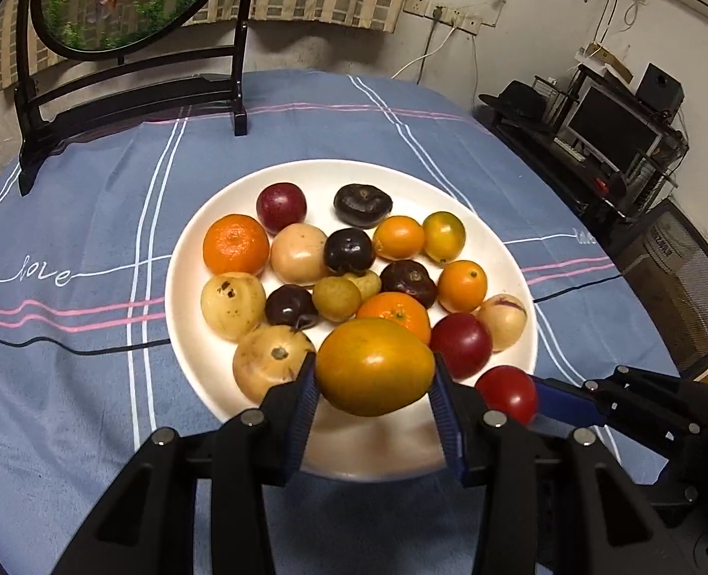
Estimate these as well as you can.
<question>Estimate the distance from the camera to the monitor. In centimeters, please. Use a full sentence.</question>
<answer>The z-distance from the camera to the monitor is 87.2 centimeters.</answer>
<question>Can you see the white plate?</question>
<answer>Yes</answer>
<question>Compare the depth of the spot at 604,260 and the spot at 523,511; which is closer to the camera? Use a full sentence.</question>
<answer>Of the spot at 604,260 and the spot at 523,511, the one in front from the camera's view is the spot at 523,511.</answer>
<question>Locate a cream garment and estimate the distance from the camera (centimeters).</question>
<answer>No cream garment in view, so I can't say.</answer>
<question>Judge whether the spot at 529,388 lies more than 20 centimeters away from the camera.</question>
<answer>No</answer>
<question>Depth reading at the yellow-orange fruit @ 375,366? In centimeters, please. Use a full sentence.</question>
<answer>The photo places the yellow-orange fruit @ 375,366 at a depth of 9.4 centimeters.</answer>
